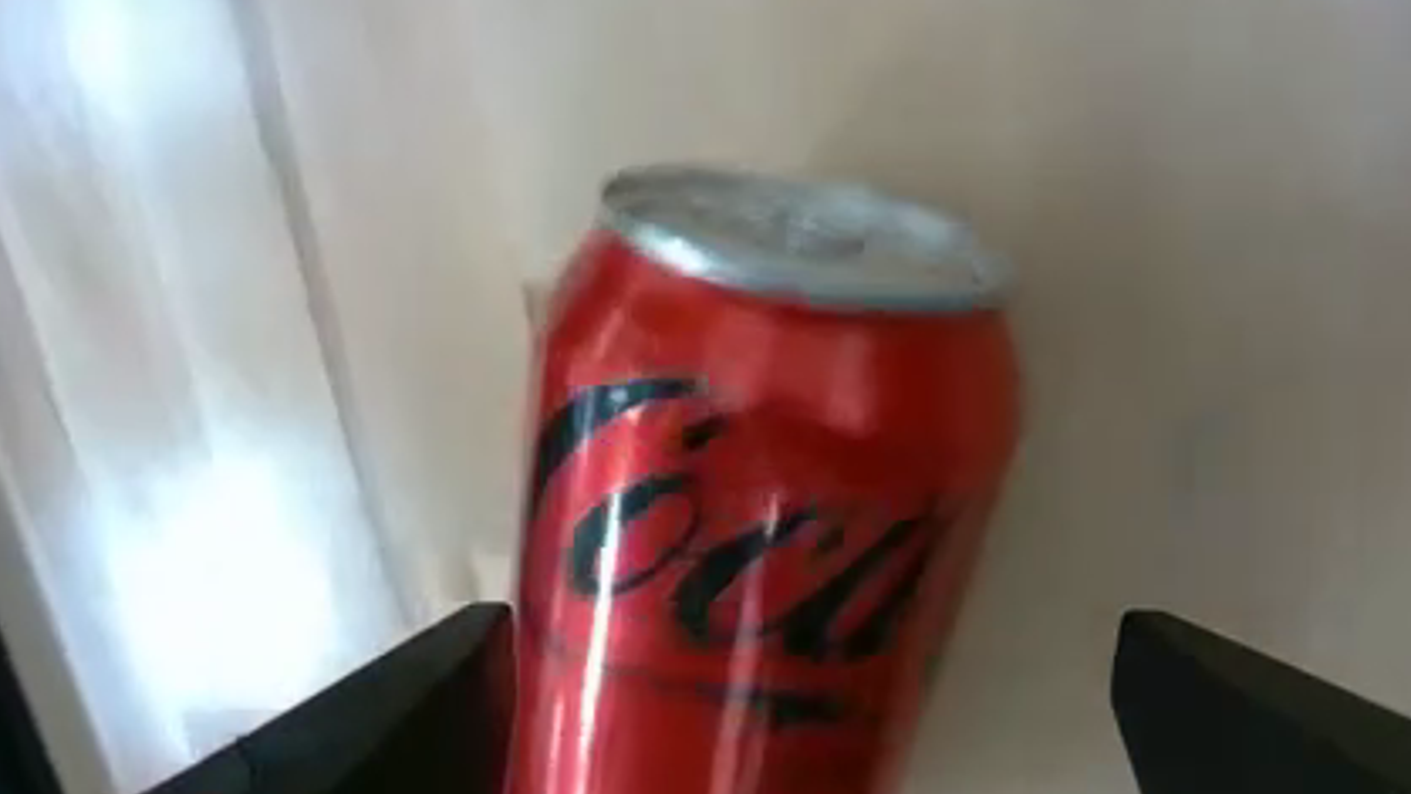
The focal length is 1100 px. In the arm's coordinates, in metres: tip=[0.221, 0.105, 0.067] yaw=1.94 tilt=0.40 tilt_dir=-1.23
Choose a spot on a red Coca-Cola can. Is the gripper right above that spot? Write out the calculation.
Red Coca-Cola can: pixel (744, 606)
Where the gripper would land: (841, 621)
Error right in the image ≈ -0.008 m
Error up in the image ≈ 0.003 m
Image right, in the arm's axes = (cos(yaw), sin(yaw)) = (cos(1.94), sin(1.94)) = (-0.361, 0.933)
Image up, in the arm's axes = (-sin(yaw), cos(yaw)) = (-0.933, -0.361)
Move = error right * image right + error up * image up = -0.008 * (-0.361, 0.933) + 0.003 * (-0.933, -0.361) = (0.000, -0.009) m
New position = tip + move = (0.221, 0.105) + (0.000, -0.009) = (0.221, 0.096) m
Distance to move = sqrt(0.000^2 + (-0.009)^2) = 0.009 m
Lined up (within 0.02 m)? 0.009 < 0.02, so yes
